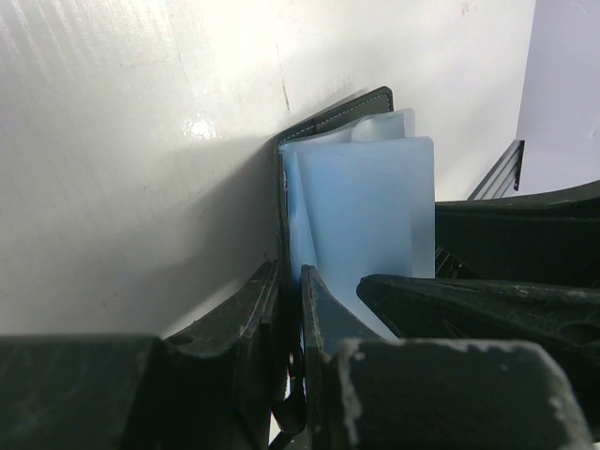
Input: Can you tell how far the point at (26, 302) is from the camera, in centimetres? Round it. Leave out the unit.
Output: 10
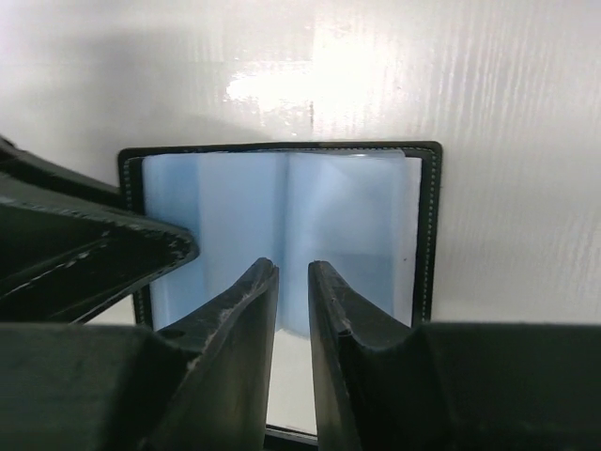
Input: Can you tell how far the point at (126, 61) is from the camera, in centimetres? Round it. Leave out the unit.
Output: 20
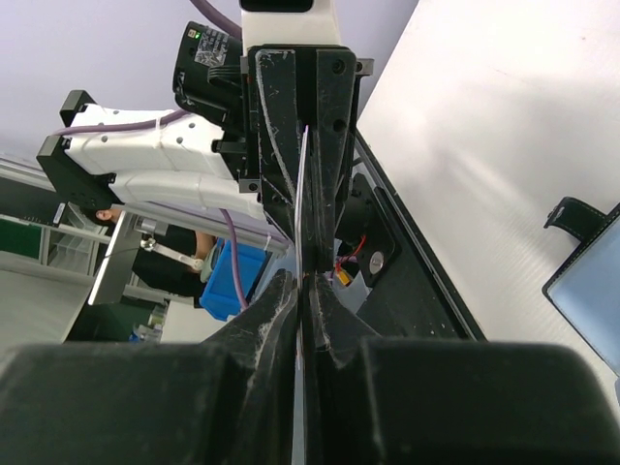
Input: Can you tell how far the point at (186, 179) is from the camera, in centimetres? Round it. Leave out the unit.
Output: 44
